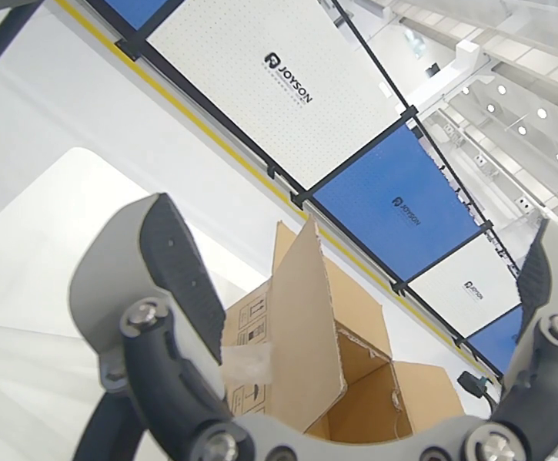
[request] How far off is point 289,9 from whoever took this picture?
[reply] The distance from the camera to point 289,9 is 2.16 m.
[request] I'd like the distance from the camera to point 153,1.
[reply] The depth at point 153,1 is 2.18 m.
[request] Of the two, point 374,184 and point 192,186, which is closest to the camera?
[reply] Between point 374,184 and point 192,186, the one closer to the camera is point 192,186.
